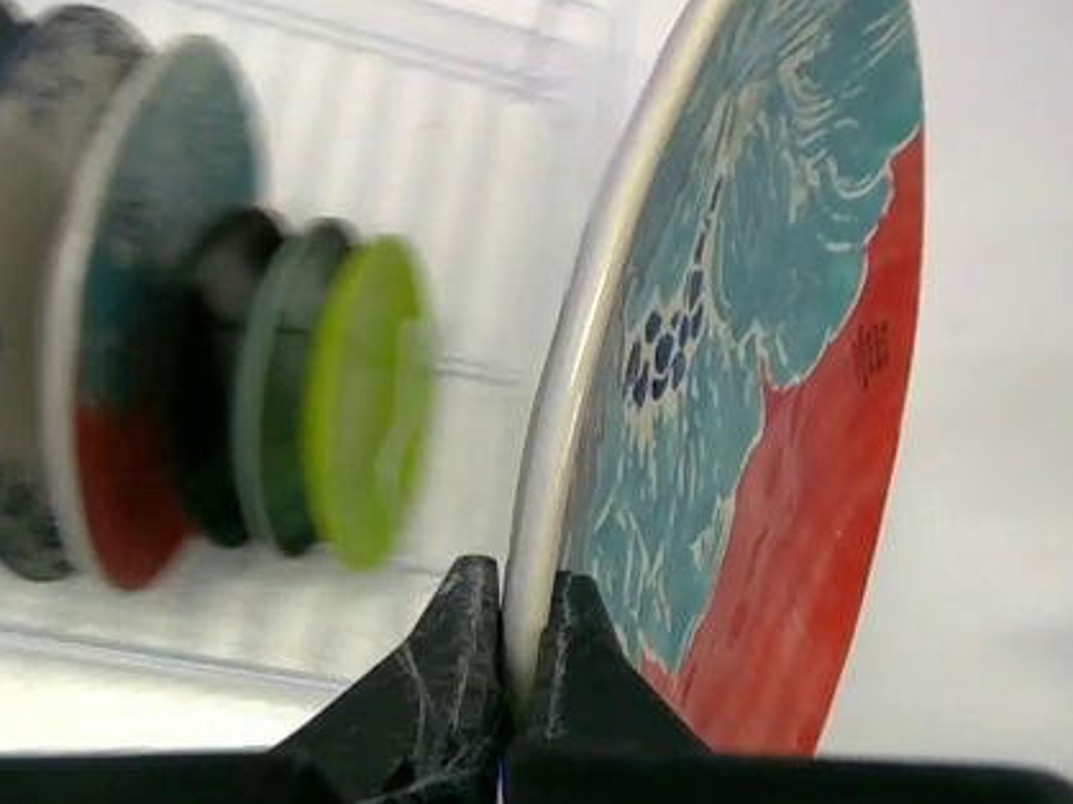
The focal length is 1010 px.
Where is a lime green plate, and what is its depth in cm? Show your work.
Pixel: (370, 398)
Endpoints: (340, 557), (396, 236)
Span in the image = √((396 − 340)² + (557 − 236)²) = 326 px
True span ≈ 13.9 cm
Distance from the camera = focal length × true span ÷ span in the image = 1010 × 13.9 ÷ 326 = 43.1 cm
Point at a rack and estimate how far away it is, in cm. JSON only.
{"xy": [436, 96], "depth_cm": 59.7}
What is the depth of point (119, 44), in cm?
38.7
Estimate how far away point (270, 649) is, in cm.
48.1
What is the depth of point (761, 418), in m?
0.244
